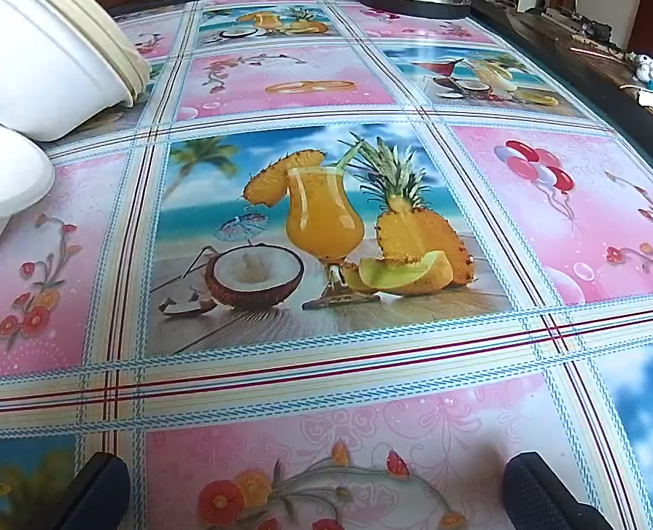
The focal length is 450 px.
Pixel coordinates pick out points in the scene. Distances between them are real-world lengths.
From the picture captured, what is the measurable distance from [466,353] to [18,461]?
142 millimetres

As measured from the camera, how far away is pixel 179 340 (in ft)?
0.436

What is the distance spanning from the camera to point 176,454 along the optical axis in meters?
0.108

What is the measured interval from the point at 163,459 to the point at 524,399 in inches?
4.16

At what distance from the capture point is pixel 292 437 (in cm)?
11.3

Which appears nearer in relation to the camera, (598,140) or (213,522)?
(213,522)

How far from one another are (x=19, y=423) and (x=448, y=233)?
0.166 m

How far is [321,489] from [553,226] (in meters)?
0.145

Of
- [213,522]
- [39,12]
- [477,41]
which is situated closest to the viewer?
[213,522]

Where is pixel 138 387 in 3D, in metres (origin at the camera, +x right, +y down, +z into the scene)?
(-0.056, 0.035, 0.121)

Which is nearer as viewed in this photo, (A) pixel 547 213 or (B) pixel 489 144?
(A) pixel 547 213

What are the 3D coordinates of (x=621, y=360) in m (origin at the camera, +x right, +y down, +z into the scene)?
(0.104, 0.030, 0.130)

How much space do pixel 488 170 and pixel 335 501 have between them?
16.5cm

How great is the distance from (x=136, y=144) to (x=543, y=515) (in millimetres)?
232

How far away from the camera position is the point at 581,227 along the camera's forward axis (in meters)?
0.178

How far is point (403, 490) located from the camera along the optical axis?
10.3 cm

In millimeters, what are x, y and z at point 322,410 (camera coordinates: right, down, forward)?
(-1, 40, 119)

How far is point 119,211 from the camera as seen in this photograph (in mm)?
176

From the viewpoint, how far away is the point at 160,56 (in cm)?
32.5

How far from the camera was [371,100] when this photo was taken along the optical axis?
0.250m

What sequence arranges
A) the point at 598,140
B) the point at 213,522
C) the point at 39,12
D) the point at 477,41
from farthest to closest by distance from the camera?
the point at 477,41 → the point at 598,140 → the point at 39,12 → the point at 213,522

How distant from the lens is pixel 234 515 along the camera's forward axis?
0.319 feet
